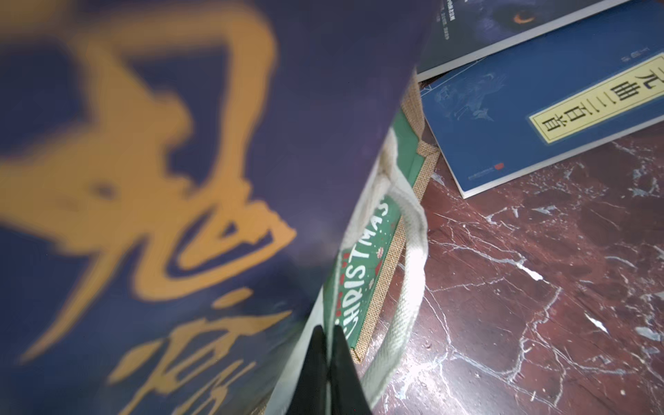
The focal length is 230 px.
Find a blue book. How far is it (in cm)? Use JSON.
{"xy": [568, 91], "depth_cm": 21.0}
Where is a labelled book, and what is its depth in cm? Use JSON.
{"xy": [478, 28], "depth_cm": 24.5}
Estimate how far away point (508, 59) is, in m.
0.24
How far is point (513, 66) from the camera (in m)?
0.23
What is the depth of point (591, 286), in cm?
19.8
